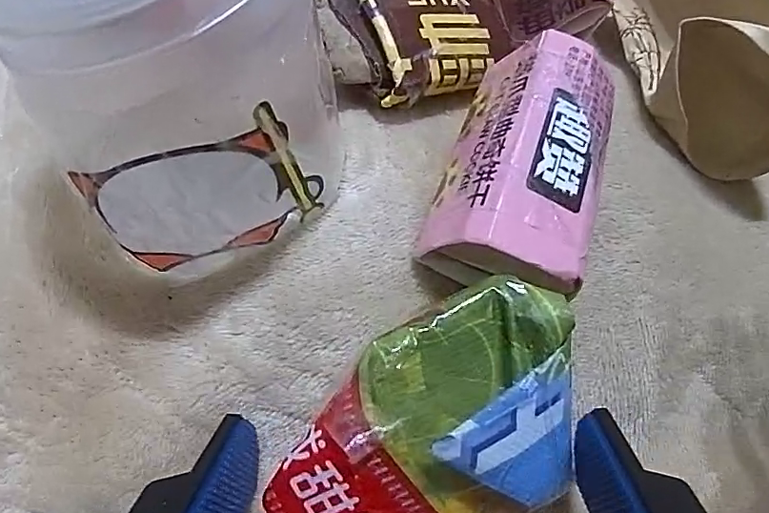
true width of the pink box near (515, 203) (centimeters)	3.4
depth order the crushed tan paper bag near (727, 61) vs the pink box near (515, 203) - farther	crushed tan paper bag
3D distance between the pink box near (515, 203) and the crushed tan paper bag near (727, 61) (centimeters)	8.2
